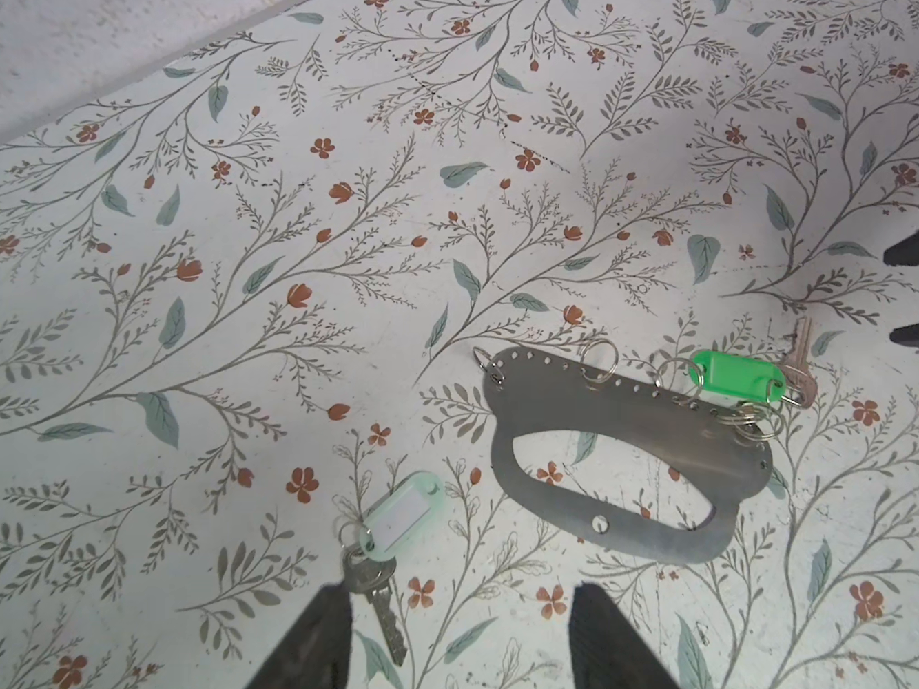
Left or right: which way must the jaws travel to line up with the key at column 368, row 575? left
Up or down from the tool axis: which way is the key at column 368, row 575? down
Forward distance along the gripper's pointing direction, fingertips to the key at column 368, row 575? 3.7 in
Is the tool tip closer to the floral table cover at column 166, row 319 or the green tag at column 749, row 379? the green tag
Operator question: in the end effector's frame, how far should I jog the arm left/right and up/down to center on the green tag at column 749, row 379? 6.3 in right; 1.6 in down
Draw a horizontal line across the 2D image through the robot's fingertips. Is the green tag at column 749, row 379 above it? yes
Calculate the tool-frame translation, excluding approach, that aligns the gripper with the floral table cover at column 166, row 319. 6.8 in left; 1.0 in down
